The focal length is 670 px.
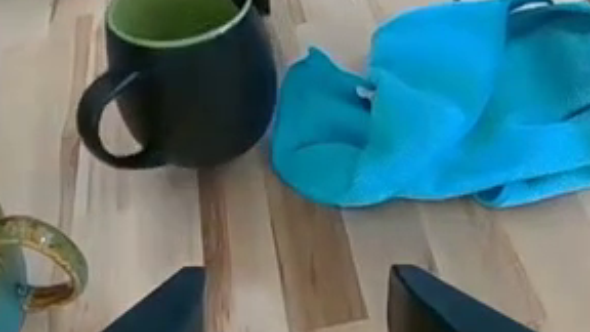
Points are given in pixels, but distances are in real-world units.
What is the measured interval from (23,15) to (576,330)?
55.5 cm

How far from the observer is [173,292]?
0.305ft

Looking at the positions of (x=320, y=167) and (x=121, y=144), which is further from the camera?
(x=121, y=144)

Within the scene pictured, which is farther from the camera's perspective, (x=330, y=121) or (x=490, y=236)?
(x=330, y=121)

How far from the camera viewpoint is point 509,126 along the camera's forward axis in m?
0.41

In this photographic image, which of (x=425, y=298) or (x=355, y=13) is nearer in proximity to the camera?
(x=425, y=298)

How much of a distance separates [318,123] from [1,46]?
34.7 cm

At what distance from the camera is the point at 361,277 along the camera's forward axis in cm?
38.0

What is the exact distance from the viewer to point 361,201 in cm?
40.2

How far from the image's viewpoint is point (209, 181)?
1.472 feet

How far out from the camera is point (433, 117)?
0.42 m

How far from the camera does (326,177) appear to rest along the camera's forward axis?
41.4cm

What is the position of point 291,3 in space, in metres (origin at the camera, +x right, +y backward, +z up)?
(-0.004, -0.583, 0.141)

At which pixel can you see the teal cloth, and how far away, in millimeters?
(466, 105), 427 millimeters

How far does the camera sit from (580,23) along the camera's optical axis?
1.461ft

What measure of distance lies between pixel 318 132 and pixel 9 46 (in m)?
0.34

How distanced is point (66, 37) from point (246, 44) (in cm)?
30.6

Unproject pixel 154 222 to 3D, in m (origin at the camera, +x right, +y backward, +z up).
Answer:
(-0.093, -0.431, -0.037)
